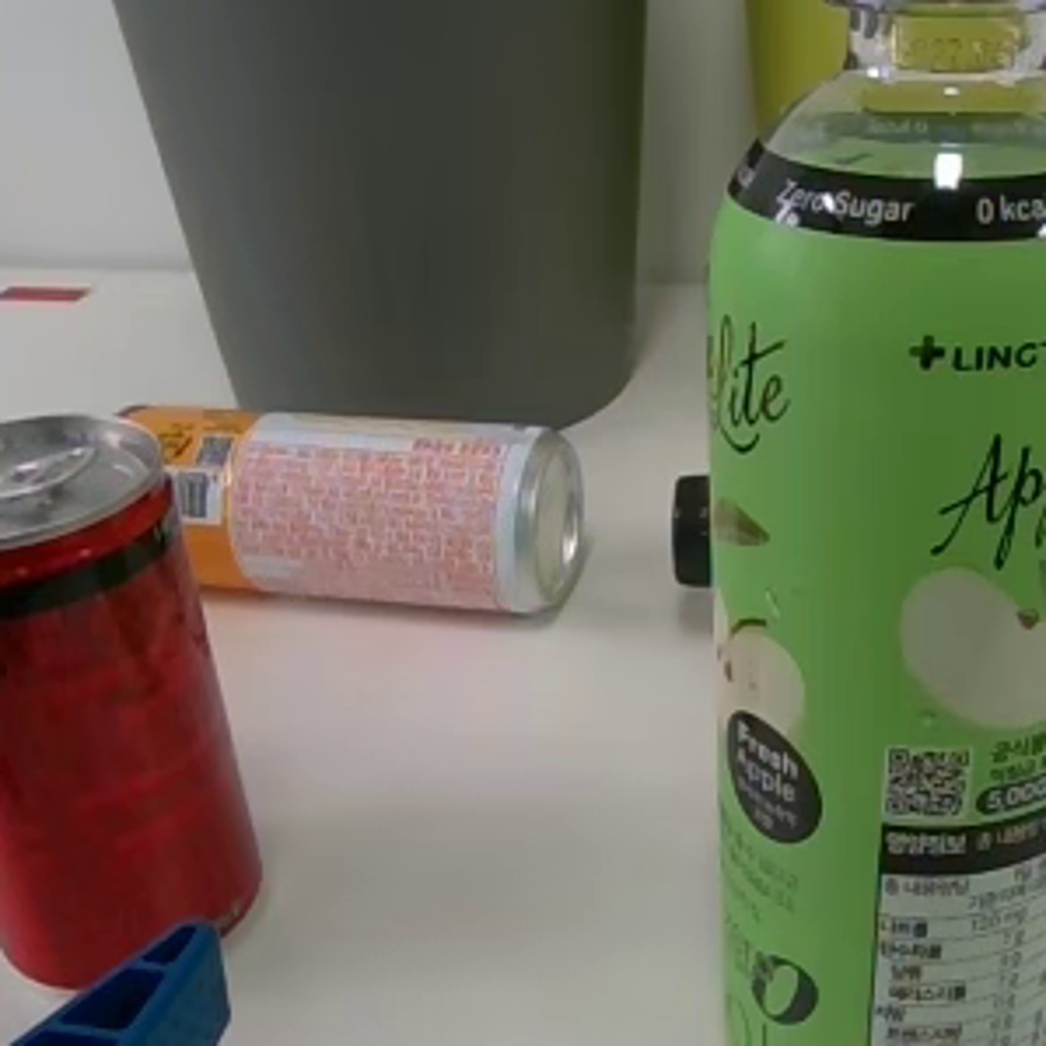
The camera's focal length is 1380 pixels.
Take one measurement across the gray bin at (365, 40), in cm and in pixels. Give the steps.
Real size ~ 16.6 cm
Edge pixels: (130, 66), (641, 78)
Size in pixels = sqrt((641 - 130)**2 + (78 - 66)**2) = 511 px
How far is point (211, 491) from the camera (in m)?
0.378
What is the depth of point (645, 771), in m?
0.334
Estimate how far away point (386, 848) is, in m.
0.310
